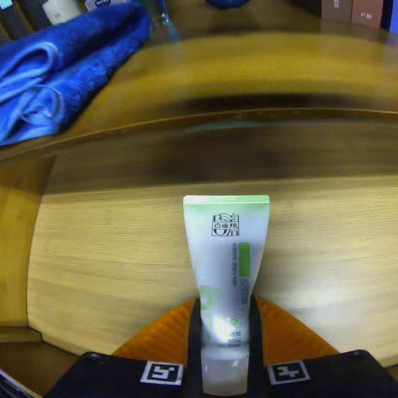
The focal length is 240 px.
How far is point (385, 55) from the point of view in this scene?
0.361 ft

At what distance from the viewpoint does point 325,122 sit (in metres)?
0.10

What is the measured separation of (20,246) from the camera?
23.9 cm

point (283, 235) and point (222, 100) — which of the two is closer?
point (222, 100)

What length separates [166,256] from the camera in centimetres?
20.8

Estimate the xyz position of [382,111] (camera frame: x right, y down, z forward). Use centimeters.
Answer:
(9.0, -5.2, 8.9)

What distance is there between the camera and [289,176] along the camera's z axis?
0.21 m

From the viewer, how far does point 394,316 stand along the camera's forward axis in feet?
0.43

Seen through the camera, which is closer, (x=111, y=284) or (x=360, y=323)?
(x=360, y=323)

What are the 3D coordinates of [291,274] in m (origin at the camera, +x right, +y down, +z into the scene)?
(0.072, 0.069, 0.174)

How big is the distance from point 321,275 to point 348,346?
0.08 m

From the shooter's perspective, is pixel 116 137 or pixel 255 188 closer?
pixel 116 137

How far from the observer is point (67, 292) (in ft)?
0.71

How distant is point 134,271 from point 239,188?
5.12 inches

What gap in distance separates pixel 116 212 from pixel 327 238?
20.1 cm

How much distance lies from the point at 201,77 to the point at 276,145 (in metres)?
0.13

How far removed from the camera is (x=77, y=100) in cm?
13.3
